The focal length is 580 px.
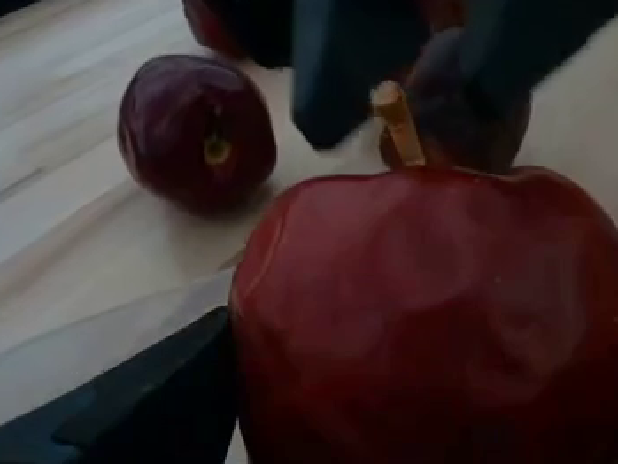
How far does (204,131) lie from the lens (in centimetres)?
26.0

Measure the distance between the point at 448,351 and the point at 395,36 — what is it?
103 mm

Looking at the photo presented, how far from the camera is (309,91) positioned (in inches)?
4.87

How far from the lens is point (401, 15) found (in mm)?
157

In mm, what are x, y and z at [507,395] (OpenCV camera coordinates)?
(26, 22, 74)

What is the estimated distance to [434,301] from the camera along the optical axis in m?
0.077

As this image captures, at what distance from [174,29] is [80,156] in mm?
149

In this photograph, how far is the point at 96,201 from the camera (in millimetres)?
307

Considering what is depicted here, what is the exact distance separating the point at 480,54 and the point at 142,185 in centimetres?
20.2

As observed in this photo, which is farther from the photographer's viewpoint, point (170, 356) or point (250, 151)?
point (250, 151)

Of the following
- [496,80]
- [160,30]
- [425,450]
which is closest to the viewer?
[425,450]

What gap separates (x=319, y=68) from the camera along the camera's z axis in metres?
0.125

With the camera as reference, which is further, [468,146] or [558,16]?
[468,146]

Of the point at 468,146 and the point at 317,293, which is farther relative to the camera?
the point at 468,146

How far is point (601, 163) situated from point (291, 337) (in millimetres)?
246

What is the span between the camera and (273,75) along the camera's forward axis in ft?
1.228

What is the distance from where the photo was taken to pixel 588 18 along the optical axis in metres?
0.121

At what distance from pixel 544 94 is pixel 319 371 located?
0.290 m

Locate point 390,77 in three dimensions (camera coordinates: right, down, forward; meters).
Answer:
(0.021, -0.040, 0.146)

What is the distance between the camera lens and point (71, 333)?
248mm

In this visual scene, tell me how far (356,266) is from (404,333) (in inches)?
0.48

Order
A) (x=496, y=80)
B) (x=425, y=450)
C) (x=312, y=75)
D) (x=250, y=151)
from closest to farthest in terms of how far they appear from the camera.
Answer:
(x=425, y=450), (x=496, y=80), (x=312, y=75), (x=250, y=151)

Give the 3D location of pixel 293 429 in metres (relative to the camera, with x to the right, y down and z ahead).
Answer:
(-0.002, 0.029, 0.084)
